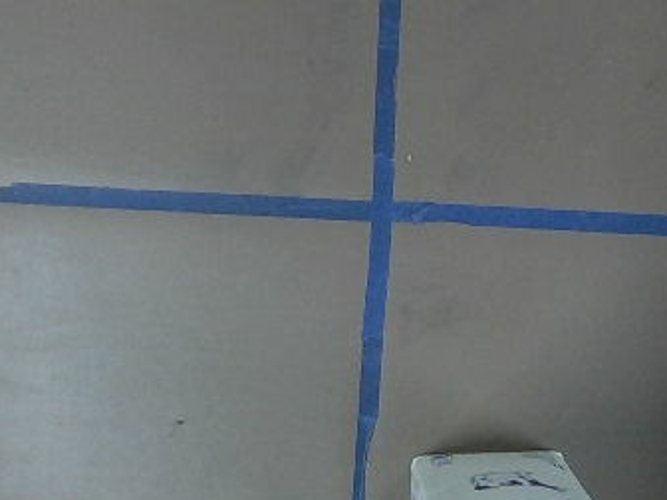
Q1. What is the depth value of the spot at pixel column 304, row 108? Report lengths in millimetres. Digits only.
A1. 444

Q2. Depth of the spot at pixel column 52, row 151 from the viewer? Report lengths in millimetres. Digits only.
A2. 448

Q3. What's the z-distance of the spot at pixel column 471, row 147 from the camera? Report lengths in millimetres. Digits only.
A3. 443

